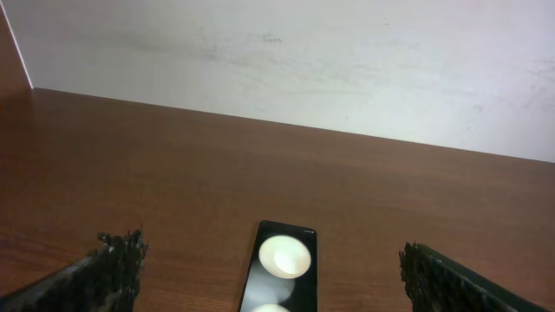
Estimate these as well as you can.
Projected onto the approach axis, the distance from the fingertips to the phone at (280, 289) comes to 115 millimeters.
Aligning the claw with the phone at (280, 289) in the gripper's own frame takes 3 millimeters to the right and 161 millimeters down.
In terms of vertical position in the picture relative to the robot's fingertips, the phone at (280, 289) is further down.
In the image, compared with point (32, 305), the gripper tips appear higher.
